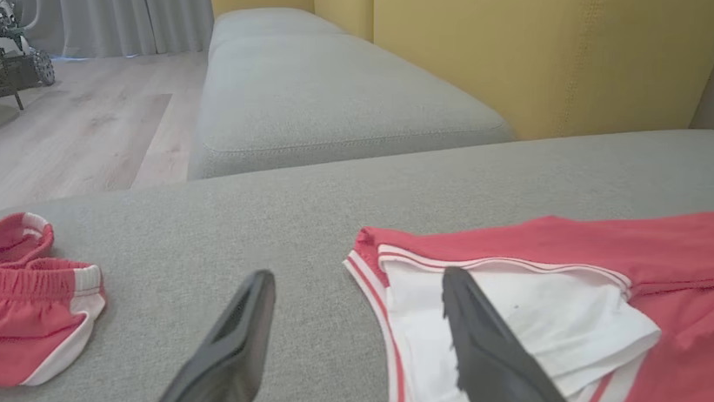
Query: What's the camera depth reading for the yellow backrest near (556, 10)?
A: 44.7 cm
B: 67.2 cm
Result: B
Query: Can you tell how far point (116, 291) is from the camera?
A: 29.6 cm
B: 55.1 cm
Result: A
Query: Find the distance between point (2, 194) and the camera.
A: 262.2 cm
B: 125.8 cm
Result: B
